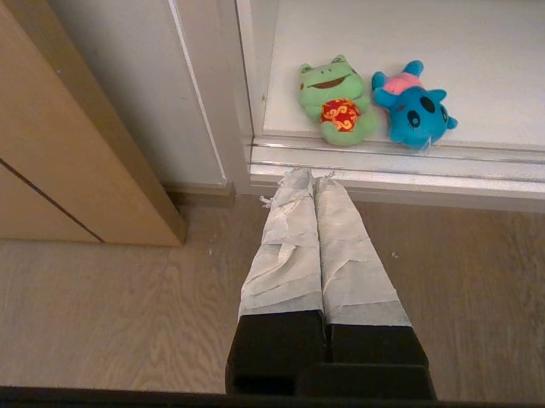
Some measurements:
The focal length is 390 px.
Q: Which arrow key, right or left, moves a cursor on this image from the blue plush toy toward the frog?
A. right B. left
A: B
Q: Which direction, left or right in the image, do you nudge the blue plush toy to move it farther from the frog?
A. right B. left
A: A
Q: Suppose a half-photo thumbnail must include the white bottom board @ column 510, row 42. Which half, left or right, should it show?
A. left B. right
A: B
